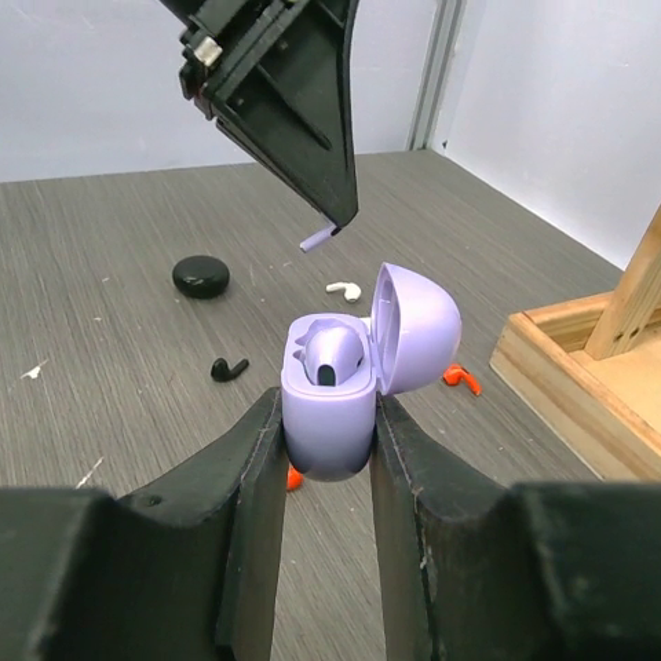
Which image half, right or left, should the arm drop a lid in so it shares a side with the black disc?
Answer:
left
If I poke the black disc on its right side, will it slide toward the centre of the photo?
Answer:
no
